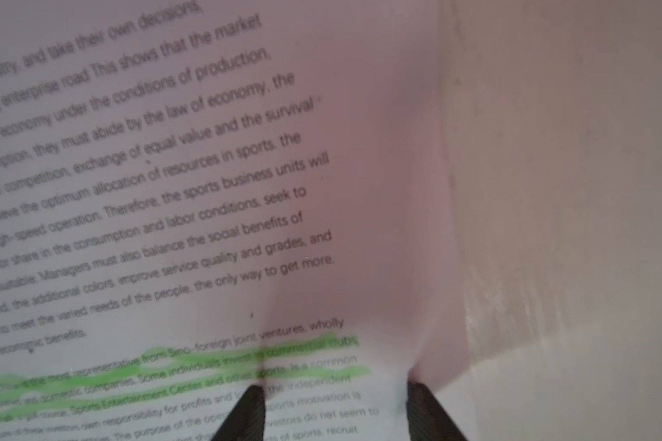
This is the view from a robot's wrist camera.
Would pushing the green highlight at pixel [159, 371] toward the gripper mean moving it rightward in the camera's view?
yes
Which answer, right or left, is the mistaken side of the gripper where the green highlight at pixel [159, 371] sits in the camera view?
right
